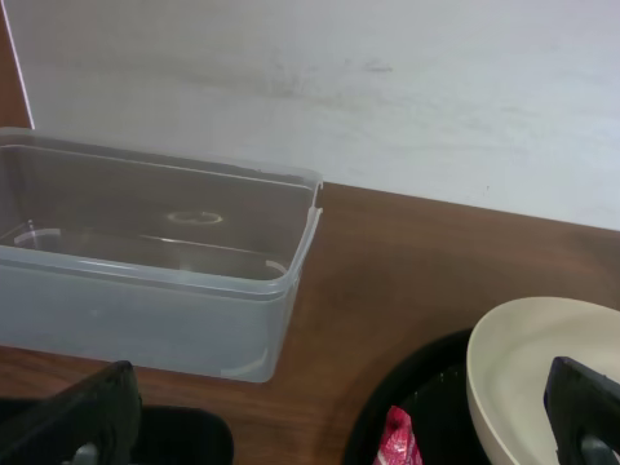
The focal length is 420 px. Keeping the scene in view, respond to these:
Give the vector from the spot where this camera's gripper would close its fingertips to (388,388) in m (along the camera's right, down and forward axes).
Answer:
(0.048, 0.075, 0.195)

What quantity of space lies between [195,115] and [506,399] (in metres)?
0.54

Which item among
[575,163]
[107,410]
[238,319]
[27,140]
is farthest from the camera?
[575,163]

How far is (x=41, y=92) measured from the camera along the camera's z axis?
0.66 meters

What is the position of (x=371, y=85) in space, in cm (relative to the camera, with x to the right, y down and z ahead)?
(8.2, -19.5, 55.3)

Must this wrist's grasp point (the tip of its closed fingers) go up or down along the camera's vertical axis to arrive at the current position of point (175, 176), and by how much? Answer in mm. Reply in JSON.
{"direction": "up", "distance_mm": 87}

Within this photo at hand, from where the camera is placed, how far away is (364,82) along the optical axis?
55.2 cm

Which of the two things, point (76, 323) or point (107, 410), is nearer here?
point (107, 410)

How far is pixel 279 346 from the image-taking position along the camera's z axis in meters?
0.32

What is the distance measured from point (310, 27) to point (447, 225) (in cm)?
31.1

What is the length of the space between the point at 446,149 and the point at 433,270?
206mm

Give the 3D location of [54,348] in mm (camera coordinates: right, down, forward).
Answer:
(-177, 81, 307)

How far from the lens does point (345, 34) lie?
529 mm

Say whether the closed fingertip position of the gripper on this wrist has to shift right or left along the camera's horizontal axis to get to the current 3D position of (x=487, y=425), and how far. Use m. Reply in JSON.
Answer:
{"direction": "right", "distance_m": 0.089}

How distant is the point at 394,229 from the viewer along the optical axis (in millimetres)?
521

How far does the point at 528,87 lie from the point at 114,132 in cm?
59.8

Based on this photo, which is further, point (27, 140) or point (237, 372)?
point (27, 140)

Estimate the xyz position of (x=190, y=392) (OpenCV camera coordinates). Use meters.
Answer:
(-0.081, 0.109, 0.295)

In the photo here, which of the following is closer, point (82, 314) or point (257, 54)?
point (82, 314)

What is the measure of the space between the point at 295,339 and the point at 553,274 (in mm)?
319

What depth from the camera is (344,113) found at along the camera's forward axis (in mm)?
577

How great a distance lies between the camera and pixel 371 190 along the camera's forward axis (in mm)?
618

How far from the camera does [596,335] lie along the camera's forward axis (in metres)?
0.31

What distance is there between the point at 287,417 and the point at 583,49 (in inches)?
20.74

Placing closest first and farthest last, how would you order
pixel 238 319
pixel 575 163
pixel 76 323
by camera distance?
pixel 238 319
pixel 76 323
pixel 575 163

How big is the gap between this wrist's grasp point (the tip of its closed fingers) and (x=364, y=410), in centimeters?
20.3

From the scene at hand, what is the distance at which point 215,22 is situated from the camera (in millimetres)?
558
